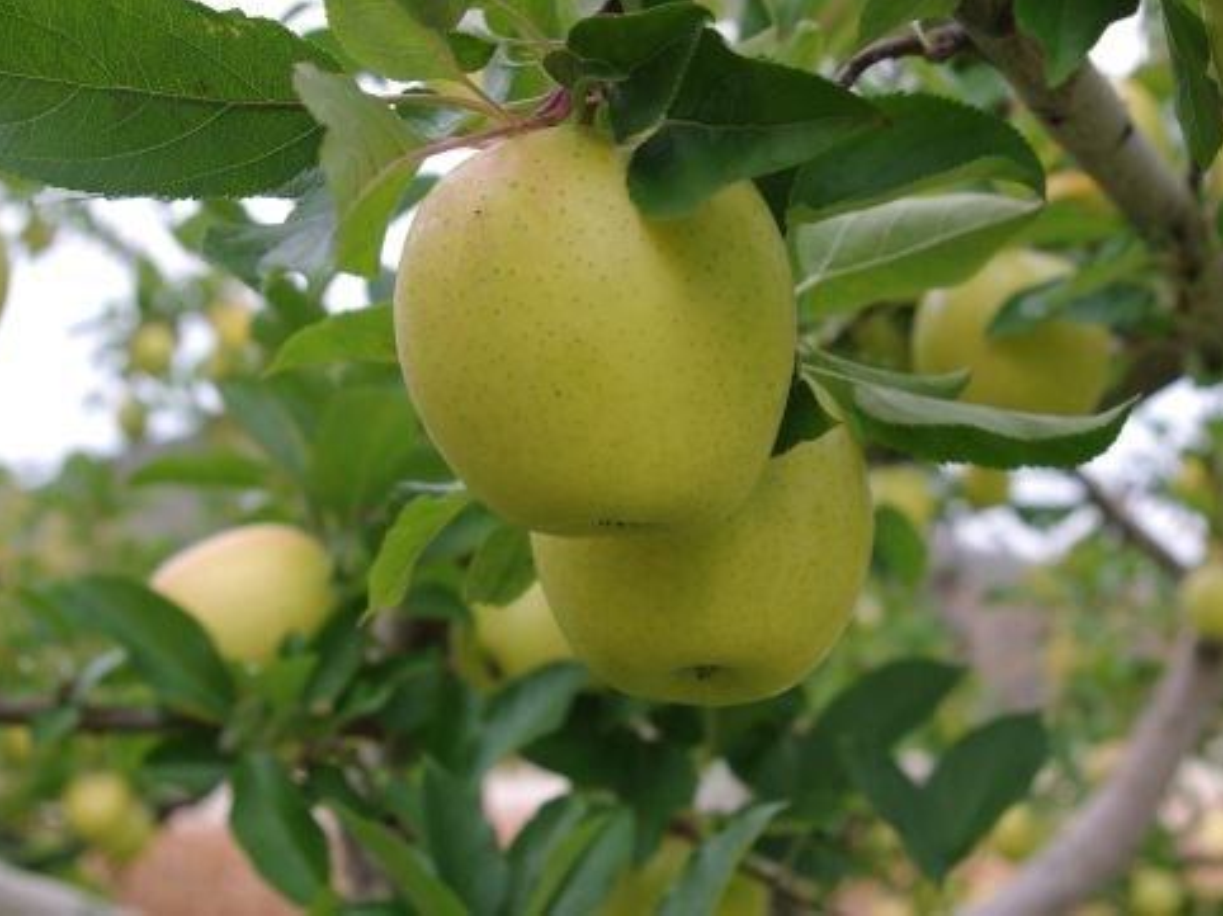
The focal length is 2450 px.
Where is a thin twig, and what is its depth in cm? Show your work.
Pixel: (907, 46)
Opposite edges: (836, 77), (967, 34)
Span in pixels = √((967 − 836)² + (77 − 34)²) = 138 px
Actual span ≈ 3.2 cm
Depth = focal length × actual span / span in pixels = 2450 × 3.2 / 138 = 56.8 cm
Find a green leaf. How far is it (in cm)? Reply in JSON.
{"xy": [105, 87], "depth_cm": 48.6}
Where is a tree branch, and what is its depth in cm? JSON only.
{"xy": [1082, 123], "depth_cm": 58.5}
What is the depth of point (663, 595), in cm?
51.7
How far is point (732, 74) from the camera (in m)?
0.461
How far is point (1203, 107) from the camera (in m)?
0.497
